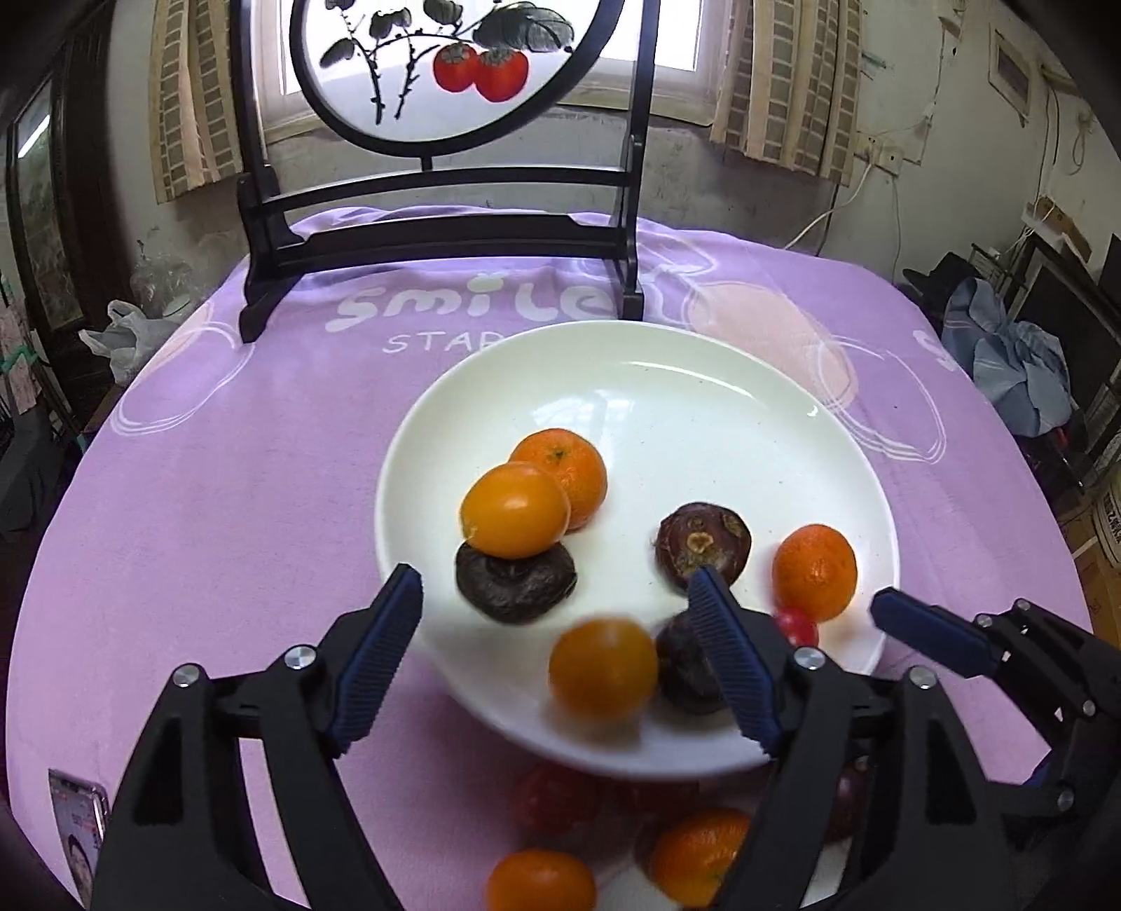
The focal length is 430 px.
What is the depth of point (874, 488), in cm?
18.7
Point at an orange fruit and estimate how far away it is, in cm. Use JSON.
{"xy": [558, 450], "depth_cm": 17.8}
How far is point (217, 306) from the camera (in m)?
0.322
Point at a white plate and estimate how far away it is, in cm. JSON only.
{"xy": [686, 419], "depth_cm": 24.9}
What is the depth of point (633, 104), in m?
0.241
